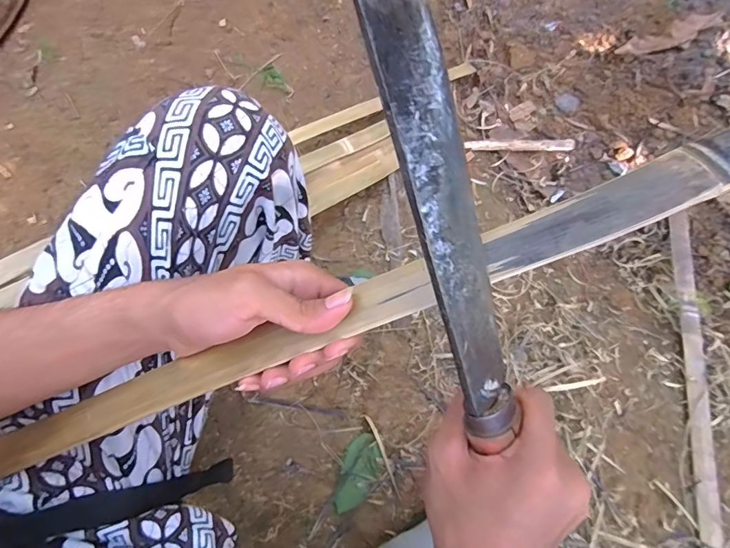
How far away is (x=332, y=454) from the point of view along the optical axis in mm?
740

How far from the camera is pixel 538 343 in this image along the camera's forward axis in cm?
78.4

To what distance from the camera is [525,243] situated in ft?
0.793

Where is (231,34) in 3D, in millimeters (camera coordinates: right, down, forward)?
(-280, -501, 942)

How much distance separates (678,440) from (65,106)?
133.0cm

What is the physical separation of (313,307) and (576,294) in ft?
2.330

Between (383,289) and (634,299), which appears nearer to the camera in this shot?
(383,289)

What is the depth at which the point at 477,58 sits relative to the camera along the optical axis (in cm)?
101.2

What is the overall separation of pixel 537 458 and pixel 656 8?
45.58 inches

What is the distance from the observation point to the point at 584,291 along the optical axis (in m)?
0.852

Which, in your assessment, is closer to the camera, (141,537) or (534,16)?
(141,537)

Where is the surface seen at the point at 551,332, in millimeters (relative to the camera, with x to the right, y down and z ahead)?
(327, 103, 789)

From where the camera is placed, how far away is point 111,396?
30.6cm

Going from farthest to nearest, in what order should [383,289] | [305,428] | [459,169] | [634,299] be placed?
1. [634,299]
2. [305,428]
3. [383,289]
4. [459,169]

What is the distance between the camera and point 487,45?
1045mm

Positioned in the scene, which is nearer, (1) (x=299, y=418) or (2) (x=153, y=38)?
(1) (x=299, y=418)

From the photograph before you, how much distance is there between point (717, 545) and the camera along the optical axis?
2.310ft

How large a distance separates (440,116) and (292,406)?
0.651 meters

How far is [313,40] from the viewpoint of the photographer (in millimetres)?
941

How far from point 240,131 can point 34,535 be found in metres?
0.327

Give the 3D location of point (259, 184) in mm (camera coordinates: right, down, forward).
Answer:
(-77, -66, 331)

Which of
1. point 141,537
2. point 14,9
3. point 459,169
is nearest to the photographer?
point 459,169

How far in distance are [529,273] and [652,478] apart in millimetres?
387
